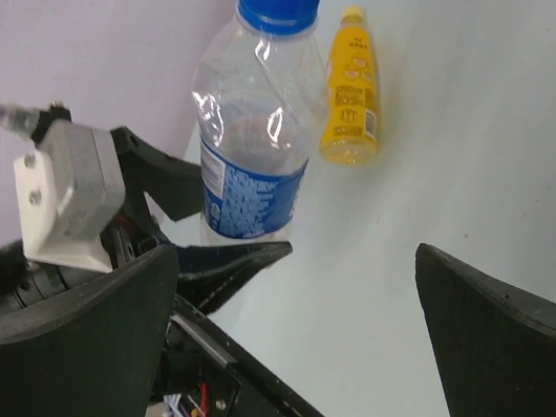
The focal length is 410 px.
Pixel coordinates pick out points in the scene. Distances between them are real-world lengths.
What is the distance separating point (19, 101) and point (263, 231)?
61.4cm

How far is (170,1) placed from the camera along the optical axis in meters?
0.781

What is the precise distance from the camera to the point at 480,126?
0.411 meters

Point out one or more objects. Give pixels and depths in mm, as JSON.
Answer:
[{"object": "blue label", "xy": [252, 201], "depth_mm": 221}, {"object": "yellow bottle", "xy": [348, 90], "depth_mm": 472}]

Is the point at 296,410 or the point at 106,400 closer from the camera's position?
the point at 106,400

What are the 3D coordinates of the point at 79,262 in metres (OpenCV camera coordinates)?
(-0.095, 0.026, 0.200)

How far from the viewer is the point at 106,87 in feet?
2.465

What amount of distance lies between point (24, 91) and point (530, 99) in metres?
0.720

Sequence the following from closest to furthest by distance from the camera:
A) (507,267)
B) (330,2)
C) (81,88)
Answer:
(507,267)
(330,2)
(81,88)

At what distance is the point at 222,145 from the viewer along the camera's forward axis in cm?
18.8

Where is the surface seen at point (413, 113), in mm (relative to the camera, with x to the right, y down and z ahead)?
(159, -111, 471)

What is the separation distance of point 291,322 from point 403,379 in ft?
0.549

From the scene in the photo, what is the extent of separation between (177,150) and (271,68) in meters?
0.741

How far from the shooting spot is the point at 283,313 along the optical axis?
0.547 meters

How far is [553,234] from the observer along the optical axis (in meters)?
0.345

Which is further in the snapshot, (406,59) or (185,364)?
(185,364)

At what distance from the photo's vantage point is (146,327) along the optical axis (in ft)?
0.401

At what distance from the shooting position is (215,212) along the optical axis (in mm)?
237
